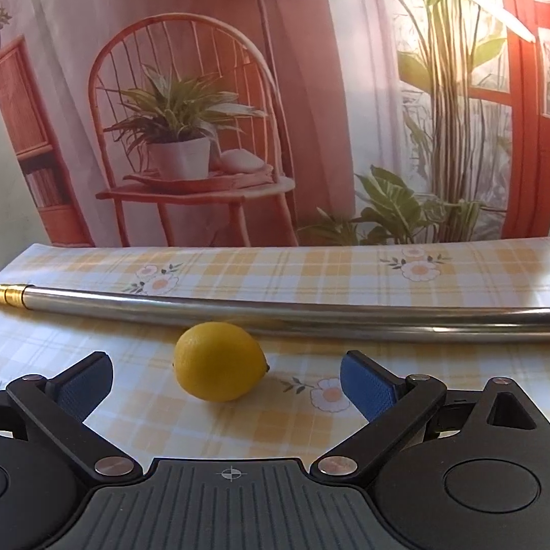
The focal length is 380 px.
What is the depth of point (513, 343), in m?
0.23
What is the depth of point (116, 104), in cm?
72.3
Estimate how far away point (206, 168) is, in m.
0.74
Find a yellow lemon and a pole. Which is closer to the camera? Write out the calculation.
Yellow lemon: pixel (219, 361), depth ≈ 24.0 cm
Pole: pixel (346, 315), depth ≈ 27.2 cm
Depths: 24.0 < 27.2
Closer to the camera: yellow lemon
